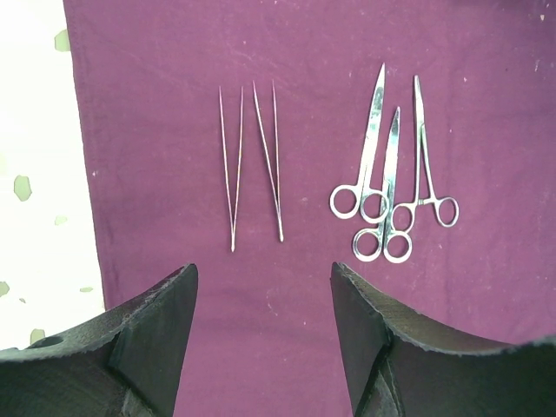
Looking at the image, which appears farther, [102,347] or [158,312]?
[158,312]

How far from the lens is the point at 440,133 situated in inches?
12.13

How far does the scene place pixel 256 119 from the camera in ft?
0.894

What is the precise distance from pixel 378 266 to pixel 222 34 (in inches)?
9.27

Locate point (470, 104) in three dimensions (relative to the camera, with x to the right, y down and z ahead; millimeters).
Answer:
(173, -99, 311)

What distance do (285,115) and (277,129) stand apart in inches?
0.52

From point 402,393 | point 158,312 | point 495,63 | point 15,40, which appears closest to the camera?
point 402,393

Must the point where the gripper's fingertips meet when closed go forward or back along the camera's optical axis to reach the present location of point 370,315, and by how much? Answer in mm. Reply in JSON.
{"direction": "back", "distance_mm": 60}

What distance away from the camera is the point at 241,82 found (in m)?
0.267

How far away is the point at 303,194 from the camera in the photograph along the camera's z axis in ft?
0.947

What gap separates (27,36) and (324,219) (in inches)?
10.17

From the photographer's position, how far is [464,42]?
30.3cm

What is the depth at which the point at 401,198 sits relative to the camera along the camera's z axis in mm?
308

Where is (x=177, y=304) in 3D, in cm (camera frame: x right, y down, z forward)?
(-3.7, 3.2, 11.7)

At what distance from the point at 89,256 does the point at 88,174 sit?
6.4 cm

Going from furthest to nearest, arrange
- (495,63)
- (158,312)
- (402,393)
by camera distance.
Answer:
(495,63), (158,312), (402,393)

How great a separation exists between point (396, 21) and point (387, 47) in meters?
0.024

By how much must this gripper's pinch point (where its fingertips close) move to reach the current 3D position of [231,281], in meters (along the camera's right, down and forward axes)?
(-0.035, 0.034, 0.134)

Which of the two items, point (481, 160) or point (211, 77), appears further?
point (481, 160)

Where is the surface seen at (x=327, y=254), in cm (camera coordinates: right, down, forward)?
(3.9, 3.8, 29.8)

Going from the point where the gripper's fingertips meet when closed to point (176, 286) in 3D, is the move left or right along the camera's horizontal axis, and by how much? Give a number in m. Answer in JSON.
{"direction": "left", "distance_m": 0.029}

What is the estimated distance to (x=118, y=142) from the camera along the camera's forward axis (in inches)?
9.92

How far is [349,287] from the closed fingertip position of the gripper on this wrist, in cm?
4.7

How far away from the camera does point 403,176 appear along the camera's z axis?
0.306 meters

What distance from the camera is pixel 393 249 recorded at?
0.311 metres

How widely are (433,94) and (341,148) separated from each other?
100 mm

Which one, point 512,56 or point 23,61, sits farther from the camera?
point 512,56
